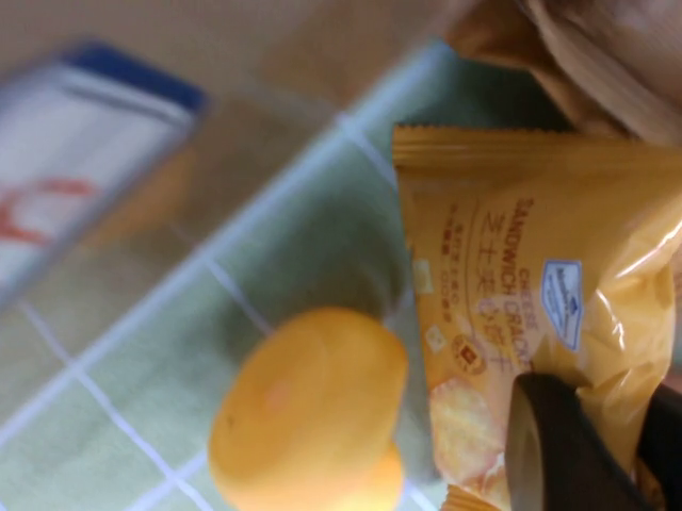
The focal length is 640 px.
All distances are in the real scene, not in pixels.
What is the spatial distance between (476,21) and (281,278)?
0.233 feet

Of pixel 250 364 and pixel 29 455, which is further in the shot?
pixel 29 455

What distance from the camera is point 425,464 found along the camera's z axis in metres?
0.160

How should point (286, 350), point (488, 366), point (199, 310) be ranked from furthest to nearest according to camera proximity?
point (199, 310) > point (286, 350) > point (488, 366)

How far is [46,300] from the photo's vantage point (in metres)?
0.164

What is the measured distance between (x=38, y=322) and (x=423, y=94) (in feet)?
0.364

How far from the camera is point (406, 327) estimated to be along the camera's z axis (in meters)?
0.153

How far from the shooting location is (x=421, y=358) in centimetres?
15.4

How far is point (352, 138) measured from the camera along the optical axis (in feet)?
0.476

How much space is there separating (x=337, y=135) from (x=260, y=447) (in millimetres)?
70

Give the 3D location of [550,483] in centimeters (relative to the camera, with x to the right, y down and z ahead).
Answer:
(2.5, 2.6, 7.7)

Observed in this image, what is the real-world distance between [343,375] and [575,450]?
0.054 meters

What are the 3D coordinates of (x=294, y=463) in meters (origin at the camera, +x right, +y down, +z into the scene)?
(-0.008, 0.039, 0.127)

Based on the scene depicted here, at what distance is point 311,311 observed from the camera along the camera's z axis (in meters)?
0.155

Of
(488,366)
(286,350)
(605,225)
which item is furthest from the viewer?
(286,350)

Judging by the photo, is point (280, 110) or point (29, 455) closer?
point (280, 110)

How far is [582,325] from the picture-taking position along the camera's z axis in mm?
95

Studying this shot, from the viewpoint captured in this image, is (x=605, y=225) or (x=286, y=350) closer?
(x=605, y=225)

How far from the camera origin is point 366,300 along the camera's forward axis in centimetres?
15.3

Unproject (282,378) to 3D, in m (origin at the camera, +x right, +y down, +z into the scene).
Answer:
(-0.011, 0.024, 0.133)

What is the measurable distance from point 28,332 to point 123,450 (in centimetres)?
3.9

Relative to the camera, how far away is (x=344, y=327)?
0.442 ft

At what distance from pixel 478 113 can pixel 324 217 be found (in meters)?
0.041
